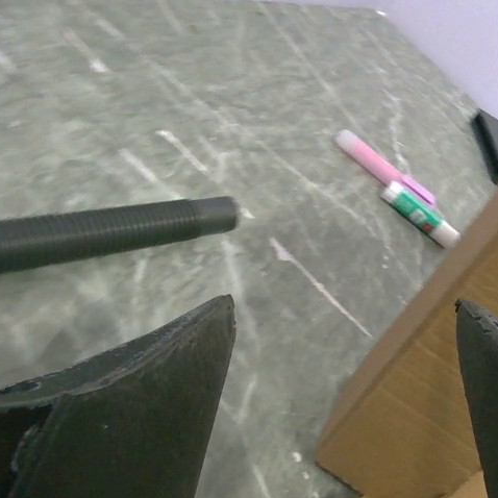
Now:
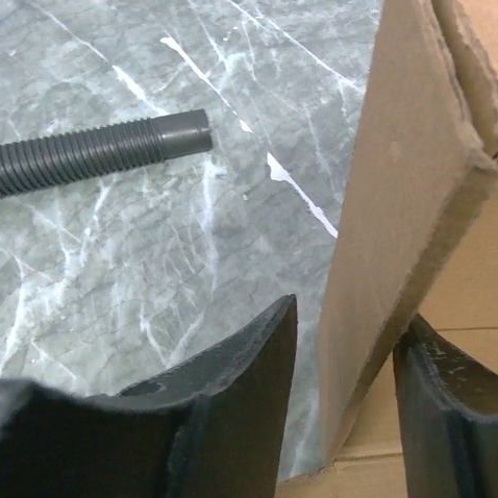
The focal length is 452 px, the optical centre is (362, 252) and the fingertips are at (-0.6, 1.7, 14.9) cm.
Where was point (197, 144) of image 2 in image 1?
[223, 225]
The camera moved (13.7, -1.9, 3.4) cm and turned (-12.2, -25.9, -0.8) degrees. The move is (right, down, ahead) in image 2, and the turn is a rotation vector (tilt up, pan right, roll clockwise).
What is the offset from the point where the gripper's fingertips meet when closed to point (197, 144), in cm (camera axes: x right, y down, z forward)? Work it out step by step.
Same point in image 1: (223, 225)
Lens distortion: small
With the camera's turn undone = (223, 225) rotated by (12.2, 25.9, 0.8) degrees = (433, 126)
Shift in x = 433 − 197 = 236 px
Pixels from centre = 433 − 362 = 71 px
Depth = (focal length × move right − pixels from centre × move ahead) ÷ shift = (452 × 13.7 − 71 × 3.4) ÷ 236 = (6192.4 − 241.4) ÷ 236 = 5951 ÷ 236 = 25.2 cm
Right of the camera = (x − centre x) × depth ÷ focal length = (197 − 362) × 25.2 ÷ 452 = -9.2 cm
Down from the camera = (y − centre y) × depth ÷ focal length = (144 − 252) × 25.2 ÷ 452 = -6.0 cm
Offset = (right, down, depth) − fingertips = (-9.2, -6.0, 25.2) − (-0.6, 1.7, 14.9) = (-8.6, -7.7, 10.3) cm
Between the fingers? no
